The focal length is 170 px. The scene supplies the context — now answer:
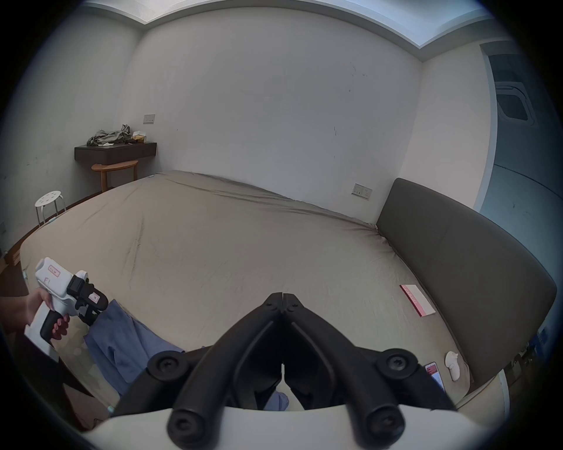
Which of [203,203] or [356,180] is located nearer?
[203,203]

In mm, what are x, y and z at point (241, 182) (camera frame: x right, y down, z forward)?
(-344, -374, 1378)

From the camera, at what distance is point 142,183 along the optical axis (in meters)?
0.903

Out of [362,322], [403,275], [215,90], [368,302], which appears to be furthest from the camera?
[215,90]

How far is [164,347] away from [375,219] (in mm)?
1688

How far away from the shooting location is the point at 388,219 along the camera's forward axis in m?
1.214

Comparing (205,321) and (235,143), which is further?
(235,143)

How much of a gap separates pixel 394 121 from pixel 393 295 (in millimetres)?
1379

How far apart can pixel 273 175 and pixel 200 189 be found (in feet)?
1.933

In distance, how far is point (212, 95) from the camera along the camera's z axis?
1.054 meters

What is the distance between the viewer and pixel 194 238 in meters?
0.590

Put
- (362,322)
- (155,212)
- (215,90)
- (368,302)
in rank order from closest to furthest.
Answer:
1. (362,322)
2. (368,302)
3. (155,212)
4. (215,90)

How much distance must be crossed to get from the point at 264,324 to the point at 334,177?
1384mm

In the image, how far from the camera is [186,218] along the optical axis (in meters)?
0.693

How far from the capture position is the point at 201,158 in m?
1.300

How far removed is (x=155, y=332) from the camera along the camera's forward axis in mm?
250

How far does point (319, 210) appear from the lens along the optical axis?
1.334m

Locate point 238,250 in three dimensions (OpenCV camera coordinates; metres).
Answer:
(-0.159, 0.095, 0.610)

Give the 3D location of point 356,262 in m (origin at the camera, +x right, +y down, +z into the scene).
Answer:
(0.368, 0.184, 0.756)

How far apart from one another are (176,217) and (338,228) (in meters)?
0.970

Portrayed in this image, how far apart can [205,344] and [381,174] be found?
1592 millimetres

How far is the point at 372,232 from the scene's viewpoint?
1.235m
